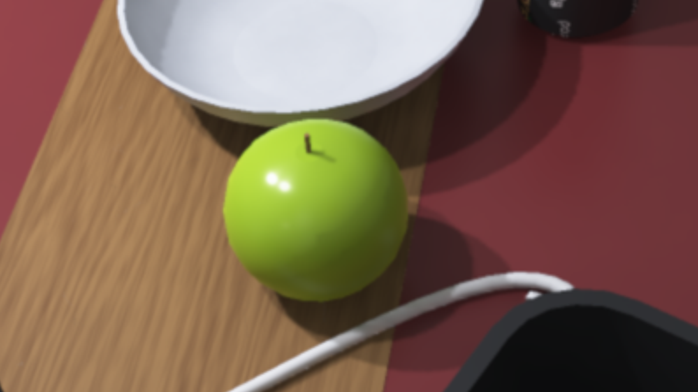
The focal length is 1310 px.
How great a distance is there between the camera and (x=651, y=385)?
1.707 ft

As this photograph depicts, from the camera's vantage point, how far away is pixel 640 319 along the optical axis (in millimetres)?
496

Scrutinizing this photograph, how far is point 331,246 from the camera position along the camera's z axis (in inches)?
21.77

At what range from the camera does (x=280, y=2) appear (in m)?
0.737

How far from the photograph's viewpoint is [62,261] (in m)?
0.627
